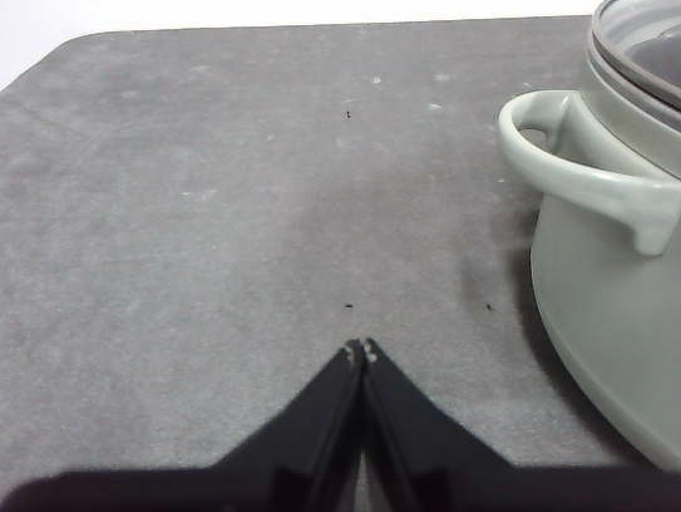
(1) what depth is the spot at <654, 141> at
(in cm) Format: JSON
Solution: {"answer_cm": 16.3}
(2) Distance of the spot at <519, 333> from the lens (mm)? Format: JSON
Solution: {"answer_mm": 284}
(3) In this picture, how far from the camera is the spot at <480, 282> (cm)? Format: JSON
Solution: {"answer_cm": 31.6}
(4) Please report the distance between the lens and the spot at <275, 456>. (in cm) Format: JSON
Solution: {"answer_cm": 8.2}
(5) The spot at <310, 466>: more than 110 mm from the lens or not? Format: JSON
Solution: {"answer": false}
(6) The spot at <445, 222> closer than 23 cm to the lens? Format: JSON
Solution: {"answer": false}
